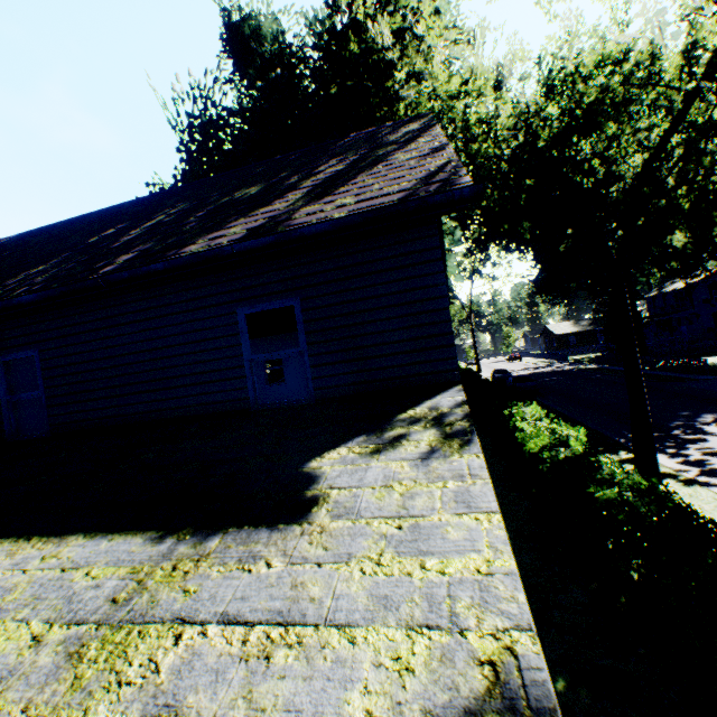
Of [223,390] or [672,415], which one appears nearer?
[223,390]

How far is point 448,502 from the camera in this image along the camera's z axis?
7.80 ft

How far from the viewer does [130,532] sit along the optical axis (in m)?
2.76

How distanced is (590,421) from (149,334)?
68.5 feet

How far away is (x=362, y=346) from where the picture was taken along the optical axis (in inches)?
200

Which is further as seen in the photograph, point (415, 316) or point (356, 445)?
point (415, 316)

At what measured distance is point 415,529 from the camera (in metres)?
2.18

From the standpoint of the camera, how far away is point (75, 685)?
161cm

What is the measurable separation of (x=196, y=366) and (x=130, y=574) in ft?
12.4

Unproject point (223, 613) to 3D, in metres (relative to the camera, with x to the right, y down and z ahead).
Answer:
(-0.69, 1.31, 1.84)

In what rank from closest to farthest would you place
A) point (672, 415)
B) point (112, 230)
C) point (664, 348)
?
1. point (112, 230)
2. point (672, 415)
3. point (664, 348)

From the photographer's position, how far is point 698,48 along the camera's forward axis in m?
8.46

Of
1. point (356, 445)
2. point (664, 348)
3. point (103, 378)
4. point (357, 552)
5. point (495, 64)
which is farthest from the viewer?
point (664, 348)

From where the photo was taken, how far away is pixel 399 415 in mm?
4109

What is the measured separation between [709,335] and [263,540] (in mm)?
60037

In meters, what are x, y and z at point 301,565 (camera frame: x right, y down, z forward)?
(-0.33, 1.19, 2.07)

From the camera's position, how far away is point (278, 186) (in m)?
7.47

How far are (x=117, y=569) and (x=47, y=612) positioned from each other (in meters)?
0.36

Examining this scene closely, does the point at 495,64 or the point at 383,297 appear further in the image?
the point at 495,64

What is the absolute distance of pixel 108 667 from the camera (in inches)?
65.7

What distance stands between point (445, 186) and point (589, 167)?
3502cm

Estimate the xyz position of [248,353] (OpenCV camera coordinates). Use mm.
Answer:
(-1685, -77, 5473)

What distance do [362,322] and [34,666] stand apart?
4.22 meters
